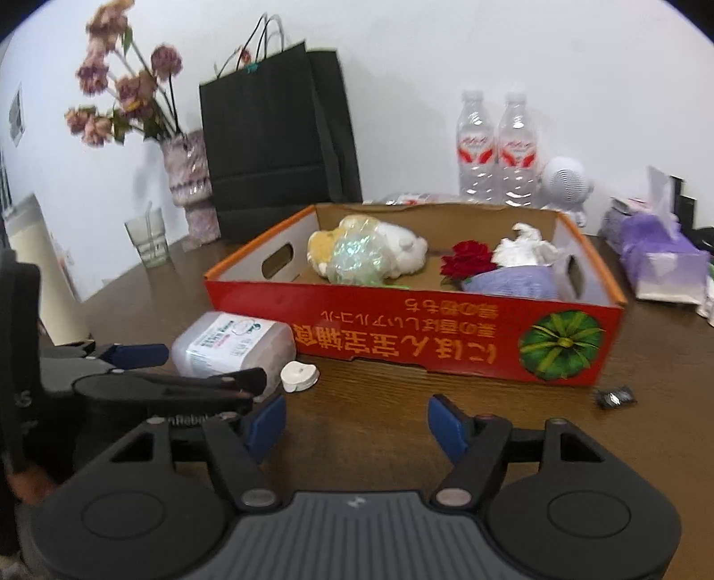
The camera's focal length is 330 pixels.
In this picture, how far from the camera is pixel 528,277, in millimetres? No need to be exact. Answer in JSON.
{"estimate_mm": 253}
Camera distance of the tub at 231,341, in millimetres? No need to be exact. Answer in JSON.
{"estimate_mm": 235}
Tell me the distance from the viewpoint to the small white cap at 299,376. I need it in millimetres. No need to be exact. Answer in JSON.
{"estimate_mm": 245}
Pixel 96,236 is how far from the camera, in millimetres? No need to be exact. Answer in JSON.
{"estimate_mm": 1020}
